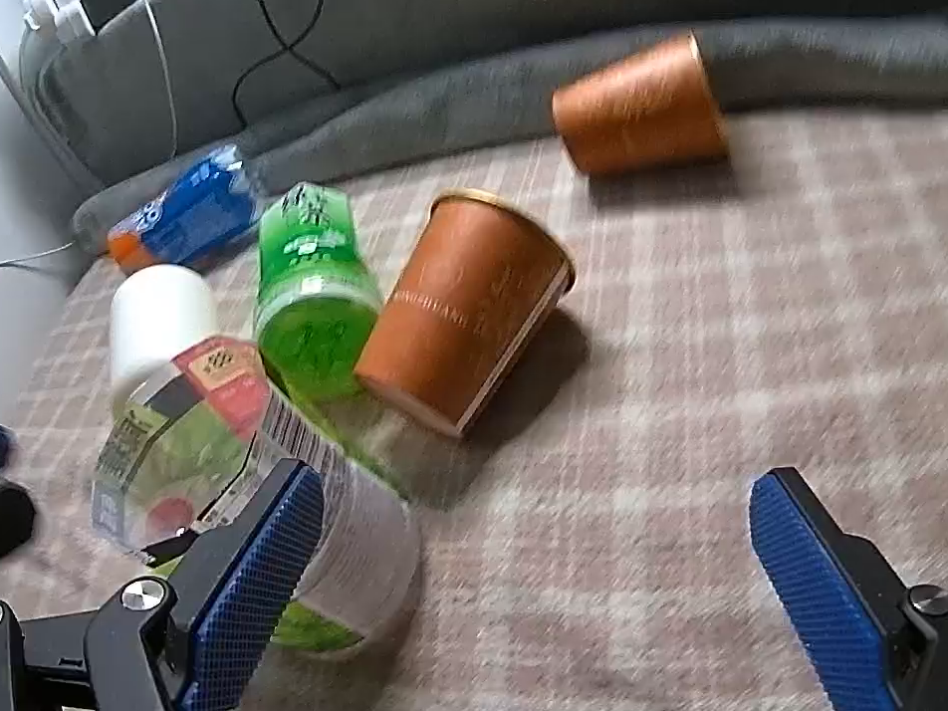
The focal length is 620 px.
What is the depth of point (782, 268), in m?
0.263
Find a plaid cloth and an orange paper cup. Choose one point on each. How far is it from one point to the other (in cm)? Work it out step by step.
Plaid cloth: pixel (906, 309), depth ≈ 22.5 cm
Orange paper cup: pixel (486, 273), depth ≈ 23.5 cm
Offset across the image ≈ 17.6 cm
Depth offset = 23.5 − 22.5 = 1.0 cm
Total distance = √(offset across the image² + depth offset²) = √(17.6² + 1.0²) = 17.6 cm
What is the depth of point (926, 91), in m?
0.295
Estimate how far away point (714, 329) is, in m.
0.252
